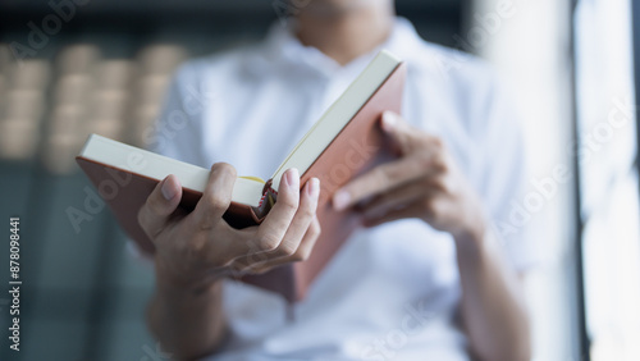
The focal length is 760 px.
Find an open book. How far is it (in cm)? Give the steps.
Position in the image: (255, 196)
Endpoints: (112, 209), (388, 147)
Size in the image = √((388 - 112)² + (209 - 147)²) = 283 px
Physical size ≈ 22.0 cm
Distance = focal length · physical size / size in the image = 760 · 22.0 / 283 = 59.1 cm
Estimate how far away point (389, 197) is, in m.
0.69
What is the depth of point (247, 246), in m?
0.57
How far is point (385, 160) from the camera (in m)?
0.70
